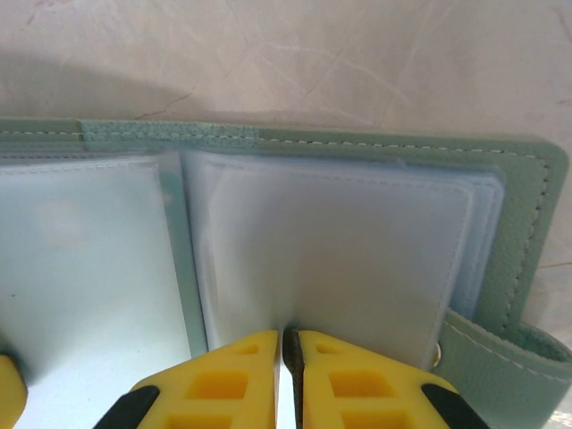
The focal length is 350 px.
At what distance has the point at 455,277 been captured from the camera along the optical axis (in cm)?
7.0

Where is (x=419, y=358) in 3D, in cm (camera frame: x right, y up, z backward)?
(3.1, -3.2, -7.7)

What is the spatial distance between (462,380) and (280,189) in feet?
0.18

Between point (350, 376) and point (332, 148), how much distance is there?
0.151 ft

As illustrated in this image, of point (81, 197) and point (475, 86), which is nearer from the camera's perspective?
point (475, 86)

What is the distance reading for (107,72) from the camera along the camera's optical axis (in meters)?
0.08

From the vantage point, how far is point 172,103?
0.263 feet

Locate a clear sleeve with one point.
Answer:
[340,242]

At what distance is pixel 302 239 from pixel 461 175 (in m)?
0.03

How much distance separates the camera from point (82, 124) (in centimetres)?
8.7

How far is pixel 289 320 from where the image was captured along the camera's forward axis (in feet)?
0.29

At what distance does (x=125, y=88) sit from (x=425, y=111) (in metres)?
0.07

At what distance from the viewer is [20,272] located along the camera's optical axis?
0.316ft

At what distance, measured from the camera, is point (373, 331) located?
80 mm

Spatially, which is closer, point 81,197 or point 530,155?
point 530,155

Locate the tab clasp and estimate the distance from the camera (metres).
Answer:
(500, 357), 0.067 metres

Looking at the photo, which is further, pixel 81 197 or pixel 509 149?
pixel 81 197

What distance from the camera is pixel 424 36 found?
6.3cm

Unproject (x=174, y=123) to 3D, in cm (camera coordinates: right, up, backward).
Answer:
(-2.5, 2.1, -8.0)
